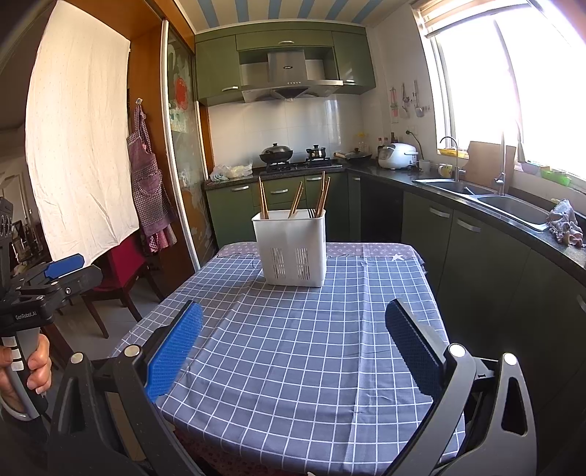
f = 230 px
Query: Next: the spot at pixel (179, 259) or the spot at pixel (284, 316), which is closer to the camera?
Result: spot at pixel (284, 316)
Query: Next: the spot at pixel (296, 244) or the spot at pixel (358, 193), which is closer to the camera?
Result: spot at pixel (296, 244)
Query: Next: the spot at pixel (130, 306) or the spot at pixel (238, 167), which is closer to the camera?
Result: spot at pixel (130, 306)
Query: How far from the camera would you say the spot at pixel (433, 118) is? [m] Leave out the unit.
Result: 1.28
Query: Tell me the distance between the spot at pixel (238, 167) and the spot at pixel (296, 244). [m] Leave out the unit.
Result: 1.83
